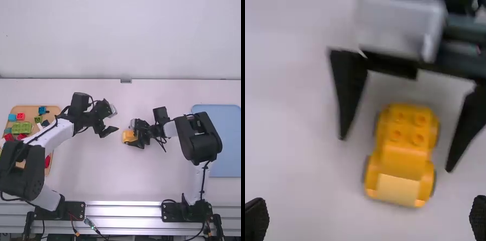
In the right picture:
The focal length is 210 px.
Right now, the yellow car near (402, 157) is 7.0 centimeters from the gripper tips.
